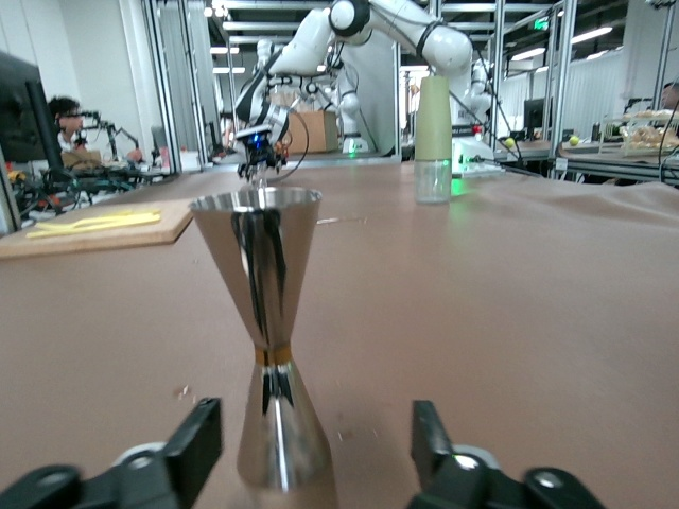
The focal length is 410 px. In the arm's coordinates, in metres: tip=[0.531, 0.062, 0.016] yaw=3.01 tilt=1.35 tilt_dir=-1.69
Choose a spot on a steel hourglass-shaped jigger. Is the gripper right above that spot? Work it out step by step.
Steel hourglass-shaped jigger: at (265, 319)
Spot straight below the gripper: (317, 414)
Gap right in the picture ≈ -0.013 m
Gap up in the picture ≈ -0.006 m (measured parallel to the ground, though from here the point appears above the landing spot)
Picture right, in the arm's axes = (cos(yaw), sin(yaw)) = (cos(3.01), sin(3.01)) = (-0.991, 0.131)
Picture up, in the arm's axes = (-sin(yaw), cos(yaw)) = (-0.131, -0.991)
Move = gap right × picture right + gap up × picture up = -0.013 × (-0.991, 0.131) + (-0.006) × (-0.131, -0.991) = (0.014, 0.004) m
New position = tip + move = (0.531, 0.062) + (0.014, 0.004) = (0.545, 0.066) m
Length of the move = √(0.014² + 0.004²) = 0.015 m
Lined up (within 0.02 m)? 0.015 < 0.02, so yes
